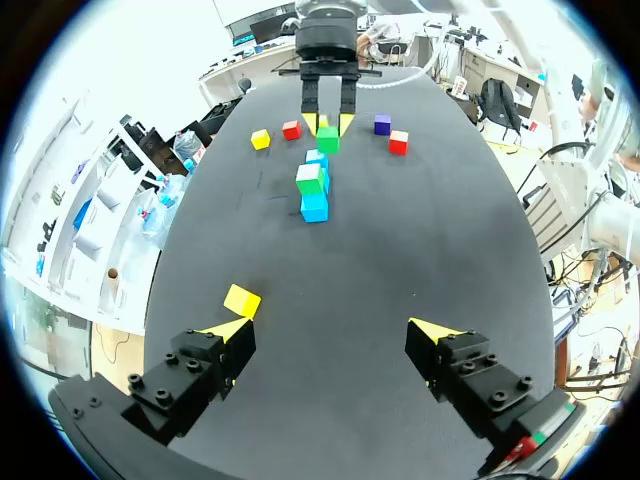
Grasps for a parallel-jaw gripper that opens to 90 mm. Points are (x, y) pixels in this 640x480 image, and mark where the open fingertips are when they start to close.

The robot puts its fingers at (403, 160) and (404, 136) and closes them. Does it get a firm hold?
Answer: Yes

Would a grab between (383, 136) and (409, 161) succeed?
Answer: Yes

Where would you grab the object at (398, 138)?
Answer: [[383, 144], [412, 148]]

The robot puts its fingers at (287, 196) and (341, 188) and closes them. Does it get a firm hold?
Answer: Yes

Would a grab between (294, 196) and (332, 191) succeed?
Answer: Yes

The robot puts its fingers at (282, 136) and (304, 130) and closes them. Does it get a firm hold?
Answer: Yes

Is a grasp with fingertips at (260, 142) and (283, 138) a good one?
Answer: No

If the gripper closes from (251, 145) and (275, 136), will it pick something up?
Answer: Yes

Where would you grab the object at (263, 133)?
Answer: [[252, 151], [272, 135]]

